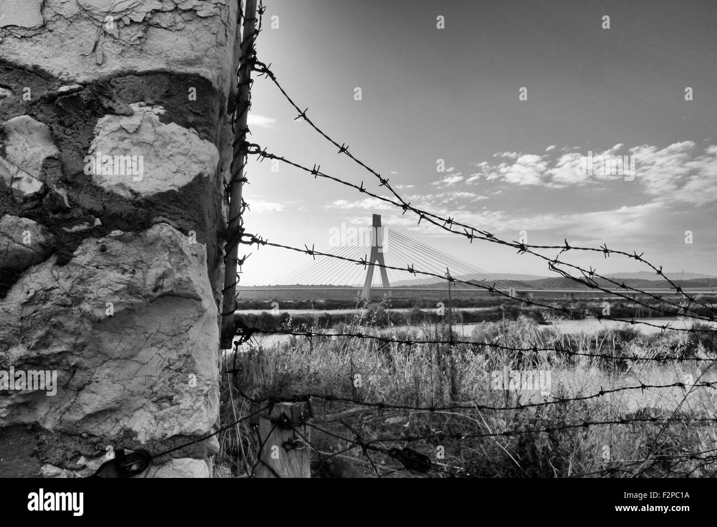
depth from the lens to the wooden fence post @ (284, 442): 102 cm
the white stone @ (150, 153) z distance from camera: 96 cm
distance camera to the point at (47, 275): 92 cm
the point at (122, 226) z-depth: 94 cm
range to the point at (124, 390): 93 cm
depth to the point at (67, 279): 92 cm
